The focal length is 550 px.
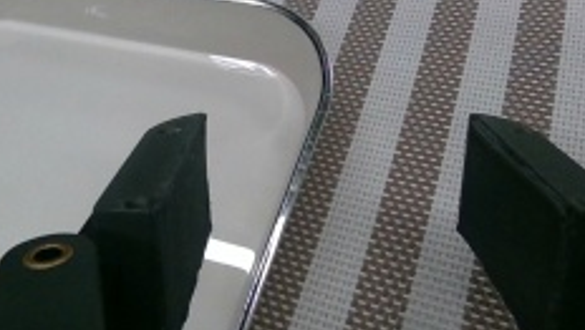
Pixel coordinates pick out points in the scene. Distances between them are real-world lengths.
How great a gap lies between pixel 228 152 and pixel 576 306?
91mm

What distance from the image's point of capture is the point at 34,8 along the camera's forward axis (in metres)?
0.177

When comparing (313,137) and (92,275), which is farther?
(313,137)

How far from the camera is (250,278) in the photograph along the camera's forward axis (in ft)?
0.411

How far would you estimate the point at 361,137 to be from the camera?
137mm

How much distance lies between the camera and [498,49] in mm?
141

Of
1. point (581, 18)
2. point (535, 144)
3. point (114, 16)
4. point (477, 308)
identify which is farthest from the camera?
point (114, 16)

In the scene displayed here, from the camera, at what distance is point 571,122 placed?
0.419ft

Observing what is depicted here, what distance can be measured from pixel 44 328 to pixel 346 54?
0.372 feet

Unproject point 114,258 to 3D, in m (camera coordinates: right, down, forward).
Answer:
(-0.022, 0.011, 0.069)

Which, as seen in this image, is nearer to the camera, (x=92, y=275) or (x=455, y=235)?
(x=92, y=275)

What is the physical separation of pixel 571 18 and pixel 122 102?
4.91 inches

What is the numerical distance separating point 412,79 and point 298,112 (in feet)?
0.101

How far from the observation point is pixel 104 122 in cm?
15.5

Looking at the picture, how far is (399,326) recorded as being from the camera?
115 mm

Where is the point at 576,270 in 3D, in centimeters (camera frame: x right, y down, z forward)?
(3.6, 1.3, 7.0)

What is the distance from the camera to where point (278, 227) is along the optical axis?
11.7cm

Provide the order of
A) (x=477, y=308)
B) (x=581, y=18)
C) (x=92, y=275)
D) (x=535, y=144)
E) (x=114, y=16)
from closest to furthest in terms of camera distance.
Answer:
(x=92, y=275)
(x=535, y=144)
(x=477, y=308)
(x=581, y=18)
(x=114, y=16)

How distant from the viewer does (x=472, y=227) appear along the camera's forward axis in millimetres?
93

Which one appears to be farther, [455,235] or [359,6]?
[359,6]

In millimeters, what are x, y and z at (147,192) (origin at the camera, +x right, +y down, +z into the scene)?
(-18, 3, 70)

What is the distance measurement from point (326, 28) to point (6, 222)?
10.2 cm

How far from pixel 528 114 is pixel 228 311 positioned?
3.29 inches
